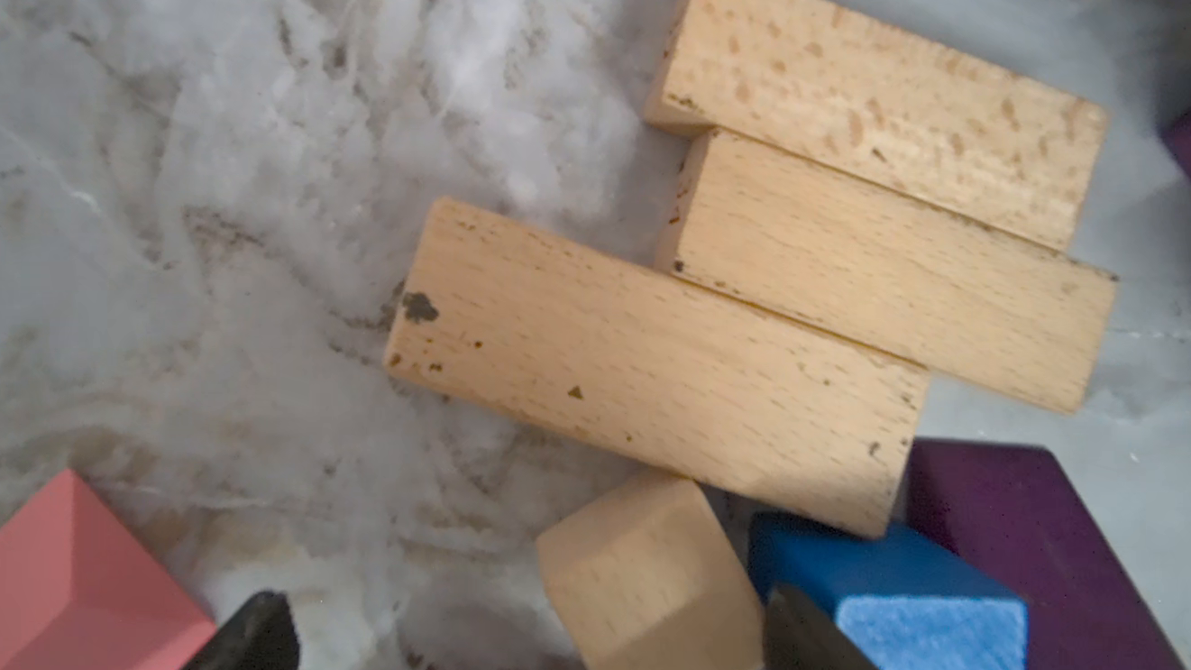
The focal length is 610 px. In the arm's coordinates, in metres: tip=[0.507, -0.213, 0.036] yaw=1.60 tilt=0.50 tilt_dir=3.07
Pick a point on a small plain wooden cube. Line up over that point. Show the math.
Small plain wooden cube: at (651, 601)
Where the gripper would land: (527, 573)
Gap right in the image ~ 0.018 m
Gap up in the image ~ 0.003 m
Image right, in the arm's axes = (cos(yaw), sin(yaw)) = (cos(1.60), sin(1.60)) = (-0.029, 1.000)
Image up, in the arm's axes = (-sin(yaw), cos(yaw)) = (-1.000, -0.029)
Move = gap right * image right + gap up * image up = 0.018 * (-0.029, 1.000) + 0.003 * (-1.000, -0.029) = (-0.004, 0.018) m
Target = tip + move = (0.507, -0.213) + (-0.004, 0.018) = (0.503, -0.195) m
Length of the move = sqrt((-0.004)**2 + 0.018**2) = 0.018 m
Already lined up (within 0.02 m)? 0.018 < 0.02, so yes
